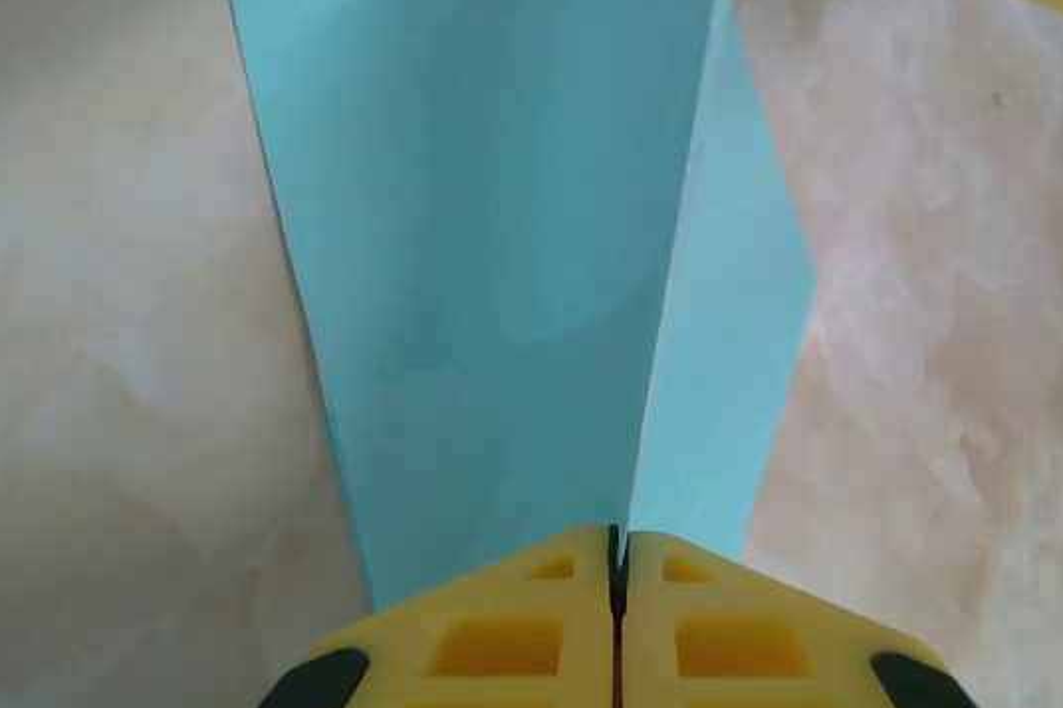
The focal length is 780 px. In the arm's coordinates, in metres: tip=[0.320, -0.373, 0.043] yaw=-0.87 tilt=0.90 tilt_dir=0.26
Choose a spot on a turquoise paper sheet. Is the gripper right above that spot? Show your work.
Turquoise paper sheet: pixel (554, 268)
Where the gripper would land: (535, 566)
Gap right in the picture ≈ 0.000 m
Gap up in the picture ≈ 0.047 m
Picture right, in the arm's axes = (cos(yaw), sin(yaw)) = (cos(-0.87), sin(-0.87)) = (0.645, -0.764)
Picture up, in the arm's axes = (-sin(yaw), cos(yaw)) = (0.764, 0.645)
Move = gap right × picture right + gap up × picture up = 0.000 × (0.645, -0.764) + 0.047 × (0.764, 0.645) = (0.036, 0.030) m
New position = tip + move = (0.320, -0.373) + (0.036, 0.030) = (0.356, -0.343) m
Distance to move = √(0.036² + 0.030²) = 0.047 m
Lined up (within 0.02 m)? 0.047 ≥ 0.02, so no
